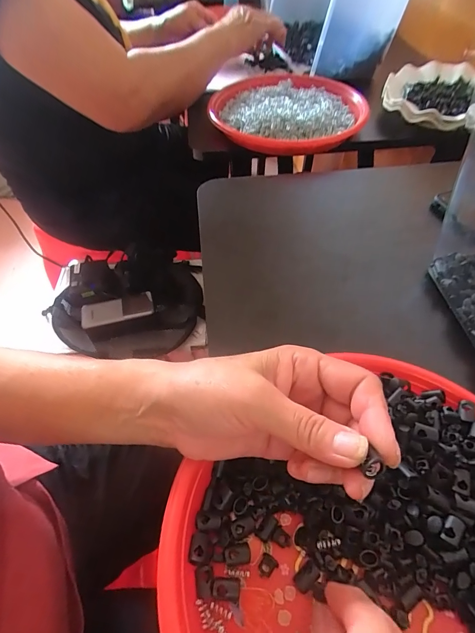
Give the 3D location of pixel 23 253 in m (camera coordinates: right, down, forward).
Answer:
(-1.126, -0.334, 1.850)

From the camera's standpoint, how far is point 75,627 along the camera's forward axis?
288 mm

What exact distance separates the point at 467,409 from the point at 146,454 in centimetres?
36.9

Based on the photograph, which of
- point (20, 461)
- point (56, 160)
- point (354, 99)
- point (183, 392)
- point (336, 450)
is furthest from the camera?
point (56, 160)

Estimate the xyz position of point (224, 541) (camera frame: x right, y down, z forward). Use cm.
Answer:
(-0.8, 13.4, 20.9)

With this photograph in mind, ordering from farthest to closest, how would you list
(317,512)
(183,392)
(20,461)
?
(20,461) → (317,512) → (183,392)

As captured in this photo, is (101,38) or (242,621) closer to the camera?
(242,621)

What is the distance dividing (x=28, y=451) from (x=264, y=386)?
337 millimetres

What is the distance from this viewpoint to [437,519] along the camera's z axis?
20.4 centimetres

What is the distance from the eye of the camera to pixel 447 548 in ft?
0.648

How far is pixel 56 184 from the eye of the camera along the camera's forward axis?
63.7 cm

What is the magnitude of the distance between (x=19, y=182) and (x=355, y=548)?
769mm

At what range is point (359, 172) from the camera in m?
0.468

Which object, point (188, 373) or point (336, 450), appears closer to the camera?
point (336, 450)

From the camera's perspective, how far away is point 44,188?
646 mm

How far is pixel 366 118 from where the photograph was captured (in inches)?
20.55

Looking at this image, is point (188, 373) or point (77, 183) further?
point (77, 183)

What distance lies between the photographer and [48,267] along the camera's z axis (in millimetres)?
914

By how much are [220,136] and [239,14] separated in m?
0.278

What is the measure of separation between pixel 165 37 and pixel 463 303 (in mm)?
751

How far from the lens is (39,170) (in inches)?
24.17

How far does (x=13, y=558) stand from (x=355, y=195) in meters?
0.502

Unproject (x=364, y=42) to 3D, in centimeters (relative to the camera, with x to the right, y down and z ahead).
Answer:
(23.6, -50.9, 65.2)
